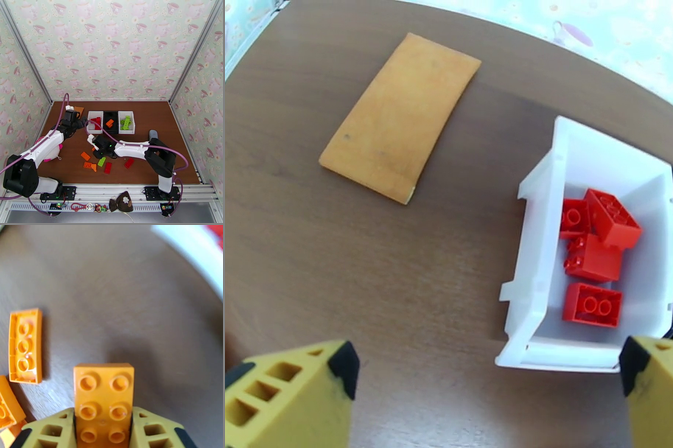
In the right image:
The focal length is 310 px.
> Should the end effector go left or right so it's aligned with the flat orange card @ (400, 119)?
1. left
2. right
1
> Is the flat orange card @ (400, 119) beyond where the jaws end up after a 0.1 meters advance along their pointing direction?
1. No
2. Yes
2
